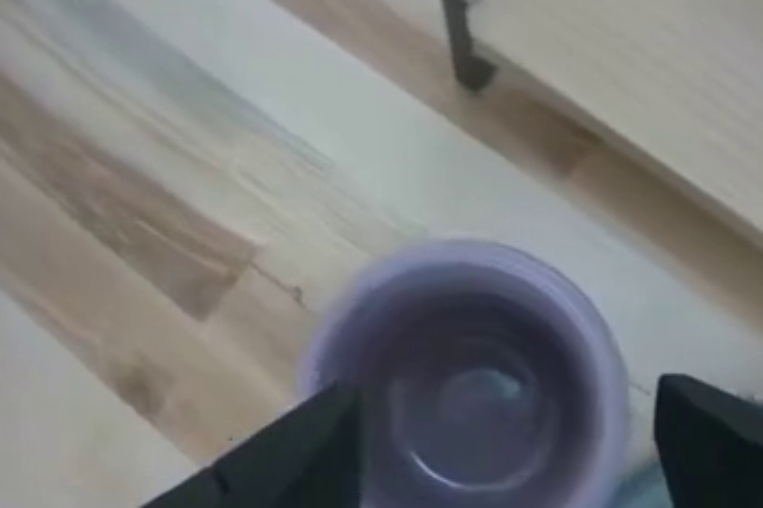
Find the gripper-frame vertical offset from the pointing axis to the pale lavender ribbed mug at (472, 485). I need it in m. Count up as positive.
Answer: -0.10
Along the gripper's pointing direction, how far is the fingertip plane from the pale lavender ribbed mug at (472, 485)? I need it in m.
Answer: 0.12
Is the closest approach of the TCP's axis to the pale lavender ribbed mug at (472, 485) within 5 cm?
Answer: no
